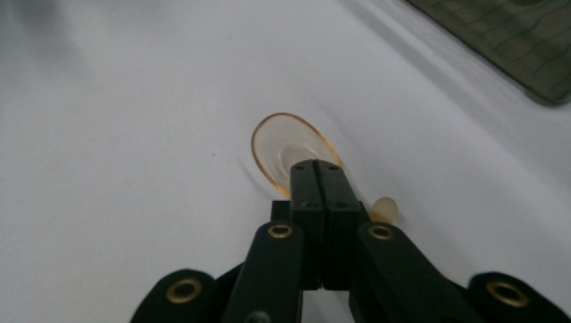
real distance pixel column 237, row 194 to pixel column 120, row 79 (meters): 0.092
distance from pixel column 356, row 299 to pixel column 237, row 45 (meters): 0.136
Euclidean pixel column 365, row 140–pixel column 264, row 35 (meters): 0.082
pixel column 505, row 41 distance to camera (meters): 0.138
